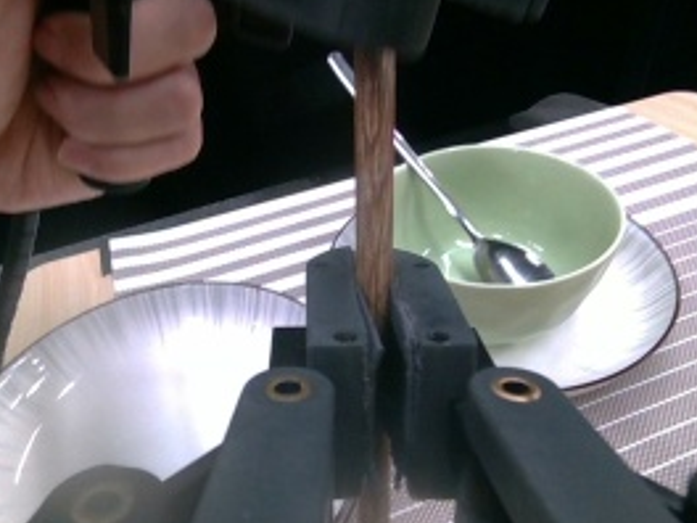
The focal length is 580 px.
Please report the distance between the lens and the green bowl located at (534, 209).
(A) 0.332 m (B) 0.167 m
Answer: A
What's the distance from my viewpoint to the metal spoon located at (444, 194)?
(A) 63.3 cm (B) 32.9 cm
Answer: B
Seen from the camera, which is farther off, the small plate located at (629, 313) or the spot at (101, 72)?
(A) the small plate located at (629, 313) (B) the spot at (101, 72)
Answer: A
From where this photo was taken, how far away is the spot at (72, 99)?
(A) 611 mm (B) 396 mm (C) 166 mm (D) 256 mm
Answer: C
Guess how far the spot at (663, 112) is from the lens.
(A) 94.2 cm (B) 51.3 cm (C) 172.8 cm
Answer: B
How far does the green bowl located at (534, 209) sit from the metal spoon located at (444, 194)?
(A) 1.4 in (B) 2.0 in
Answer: B
